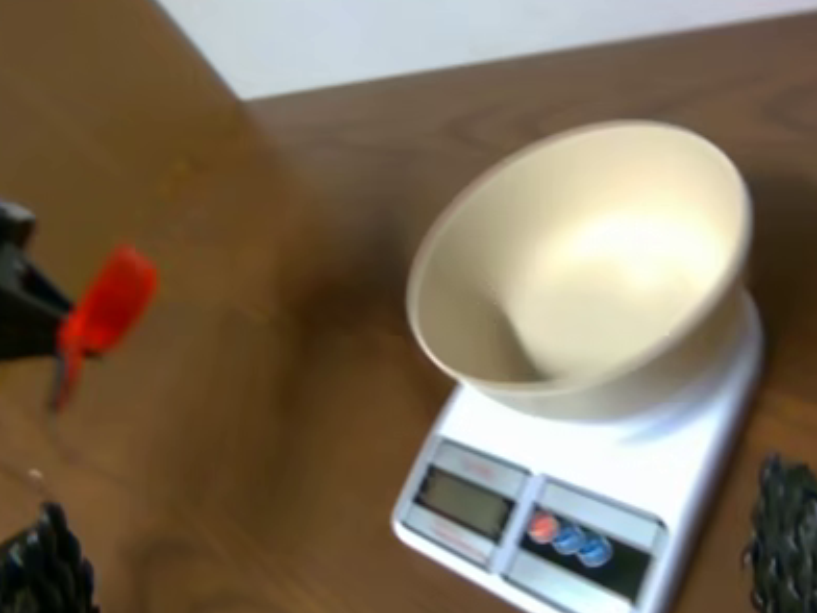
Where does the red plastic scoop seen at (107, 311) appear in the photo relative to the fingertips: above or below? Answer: above
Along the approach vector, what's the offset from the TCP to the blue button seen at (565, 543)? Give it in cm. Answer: about 17.6 cm
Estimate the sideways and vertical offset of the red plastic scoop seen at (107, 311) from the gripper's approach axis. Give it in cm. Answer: left by 15.9 cm and down by 8.4 cm
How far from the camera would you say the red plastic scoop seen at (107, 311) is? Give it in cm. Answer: about 36.8 cm
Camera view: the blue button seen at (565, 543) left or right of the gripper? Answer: right
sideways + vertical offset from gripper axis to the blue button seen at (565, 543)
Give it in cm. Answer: right by 8.0 cm and down by 16.6 cm
